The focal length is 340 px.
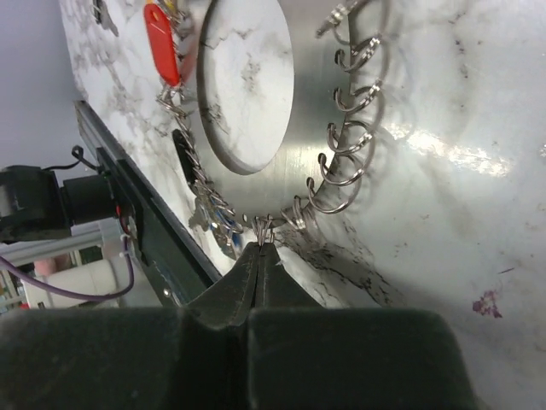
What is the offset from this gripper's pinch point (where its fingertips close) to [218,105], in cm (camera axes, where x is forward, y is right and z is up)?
(3.8, -2.5, 7.6)

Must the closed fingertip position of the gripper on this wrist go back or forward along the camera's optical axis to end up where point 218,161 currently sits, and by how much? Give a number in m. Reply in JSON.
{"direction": "forward", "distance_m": 0.043}

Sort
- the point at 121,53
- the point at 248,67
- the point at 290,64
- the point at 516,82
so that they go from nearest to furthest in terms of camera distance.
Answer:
the point at 516,82 < the point at 290,64 < the point at 248,67 < the point at 121,53

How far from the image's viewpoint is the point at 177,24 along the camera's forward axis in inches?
7.60

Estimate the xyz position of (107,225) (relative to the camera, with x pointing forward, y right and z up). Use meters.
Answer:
(0.663, -0.333, -0.036)

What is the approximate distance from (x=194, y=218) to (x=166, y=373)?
0.761 feet

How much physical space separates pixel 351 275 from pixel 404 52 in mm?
80

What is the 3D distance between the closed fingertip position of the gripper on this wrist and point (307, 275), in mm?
25

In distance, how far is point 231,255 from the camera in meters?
0.22

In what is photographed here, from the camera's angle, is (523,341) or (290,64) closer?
(523,341)

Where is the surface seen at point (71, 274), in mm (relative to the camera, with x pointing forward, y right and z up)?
(702, -431, -143)

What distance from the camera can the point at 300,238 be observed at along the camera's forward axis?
15.2cm

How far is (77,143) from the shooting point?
0.68 meters

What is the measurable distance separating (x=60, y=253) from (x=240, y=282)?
2.597ft

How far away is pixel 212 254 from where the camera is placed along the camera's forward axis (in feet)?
0.81

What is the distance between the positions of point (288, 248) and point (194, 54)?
0.12 m

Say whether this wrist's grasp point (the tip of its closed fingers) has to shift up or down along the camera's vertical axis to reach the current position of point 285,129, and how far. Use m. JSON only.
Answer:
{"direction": "up", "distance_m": 0.053}

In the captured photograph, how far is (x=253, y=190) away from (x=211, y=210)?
5.9cm

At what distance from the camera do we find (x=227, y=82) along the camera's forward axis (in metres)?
0.17

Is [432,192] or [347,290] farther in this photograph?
[347,290]

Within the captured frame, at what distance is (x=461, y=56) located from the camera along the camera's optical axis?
0.08 meters

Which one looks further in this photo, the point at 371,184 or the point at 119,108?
the point at 119,108

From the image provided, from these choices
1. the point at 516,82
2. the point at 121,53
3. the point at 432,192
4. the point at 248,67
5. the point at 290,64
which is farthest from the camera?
the point at 121,53

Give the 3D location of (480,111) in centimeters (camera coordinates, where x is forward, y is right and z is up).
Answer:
(8.2, 5.1, 2.3)

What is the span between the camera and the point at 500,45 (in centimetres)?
7.5

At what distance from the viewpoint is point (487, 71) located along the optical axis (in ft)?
0.26
